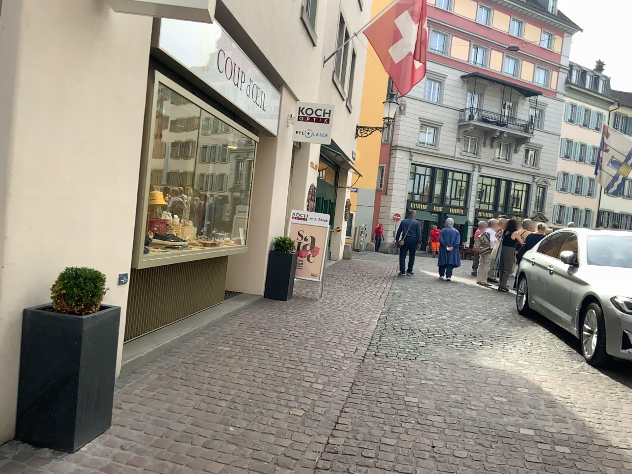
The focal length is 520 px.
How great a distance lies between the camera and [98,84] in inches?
123

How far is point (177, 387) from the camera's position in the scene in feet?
12.1

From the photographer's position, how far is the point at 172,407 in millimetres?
3348

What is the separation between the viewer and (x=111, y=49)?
3.23m

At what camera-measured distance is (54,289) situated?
280cm

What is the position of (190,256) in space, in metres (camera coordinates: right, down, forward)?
(-1.09, 0.18, 4.72)

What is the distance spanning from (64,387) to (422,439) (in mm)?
2074

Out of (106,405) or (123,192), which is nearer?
(106,405)

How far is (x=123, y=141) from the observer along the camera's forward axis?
347 centimetres

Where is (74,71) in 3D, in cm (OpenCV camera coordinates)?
(-130, -91, 289)

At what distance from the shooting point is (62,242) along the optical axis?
2957 mm

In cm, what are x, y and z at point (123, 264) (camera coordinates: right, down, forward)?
(-130, 19, 363)

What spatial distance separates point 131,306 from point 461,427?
2.70m

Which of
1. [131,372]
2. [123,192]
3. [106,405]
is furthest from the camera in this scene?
[131,372]

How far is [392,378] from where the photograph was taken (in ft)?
14.6

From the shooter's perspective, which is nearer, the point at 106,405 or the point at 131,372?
the point at 106,405

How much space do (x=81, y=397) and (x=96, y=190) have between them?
1249mm

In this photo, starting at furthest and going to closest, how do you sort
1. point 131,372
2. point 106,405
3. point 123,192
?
point 131,372 → point 123,192 → point 106,405

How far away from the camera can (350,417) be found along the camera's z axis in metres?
3.53

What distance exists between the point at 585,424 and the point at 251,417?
2292 mm

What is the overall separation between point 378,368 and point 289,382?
100 centimetres

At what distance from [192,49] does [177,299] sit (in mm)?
2252
